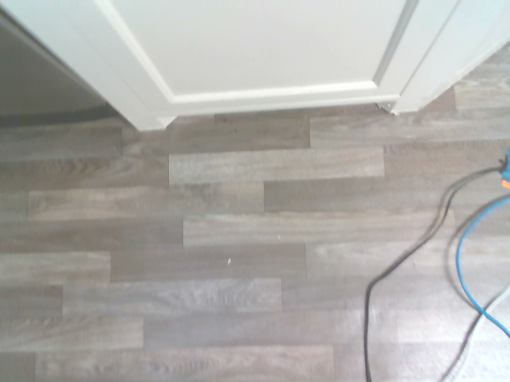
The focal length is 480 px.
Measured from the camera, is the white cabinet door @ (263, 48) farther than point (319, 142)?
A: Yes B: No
B
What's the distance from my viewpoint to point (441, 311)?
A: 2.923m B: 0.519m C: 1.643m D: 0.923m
D
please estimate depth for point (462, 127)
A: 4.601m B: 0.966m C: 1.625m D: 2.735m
B
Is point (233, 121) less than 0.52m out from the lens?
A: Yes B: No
B
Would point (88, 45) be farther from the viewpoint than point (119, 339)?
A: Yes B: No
B
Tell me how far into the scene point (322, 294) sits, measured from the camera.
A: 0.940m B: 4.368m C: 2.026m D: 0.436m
A
